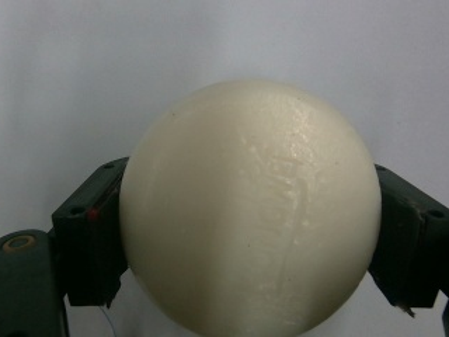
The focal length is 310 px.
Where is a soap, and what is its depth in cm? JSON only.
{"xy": [250, 204], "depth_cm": 6.6}
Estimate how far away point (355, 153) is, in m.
0.071
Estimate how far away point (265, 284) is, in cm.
6.7
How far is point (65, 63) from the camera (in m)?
0.106
